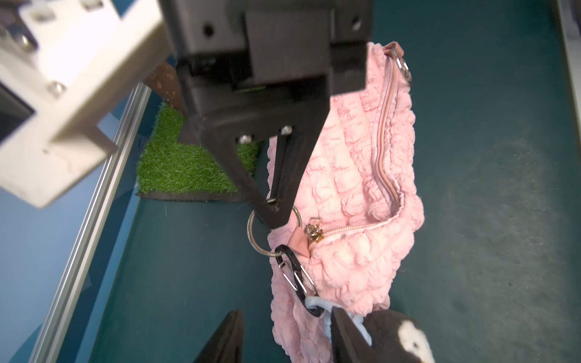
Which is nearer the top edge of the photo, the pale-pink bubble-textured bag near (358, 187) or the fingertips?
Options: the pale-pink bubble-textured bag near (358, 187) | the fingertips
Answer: the pale-pink bubble-textured bag near (358, 187)
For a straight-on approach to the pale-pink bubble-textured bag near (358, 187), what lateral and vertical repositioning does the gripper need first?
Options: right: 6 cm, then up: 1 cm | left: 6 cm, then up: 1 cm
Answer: right: 6 cm, then up: 1 cm
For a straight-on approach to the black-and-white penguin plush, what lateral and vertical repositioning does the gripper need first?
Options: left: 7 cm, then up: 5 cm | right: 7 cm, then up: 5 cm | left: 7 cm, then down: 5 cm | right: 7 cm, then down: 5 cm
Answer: right: 7 cm, then down: 5 cm
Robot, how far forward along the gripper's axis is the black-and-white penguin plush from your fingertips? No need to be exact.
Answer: 1 cm
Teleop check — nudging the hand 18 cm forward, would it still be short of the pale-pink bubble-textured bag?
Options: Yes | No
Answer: No
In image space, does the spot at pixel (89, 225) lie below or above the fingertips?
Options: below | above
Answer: above
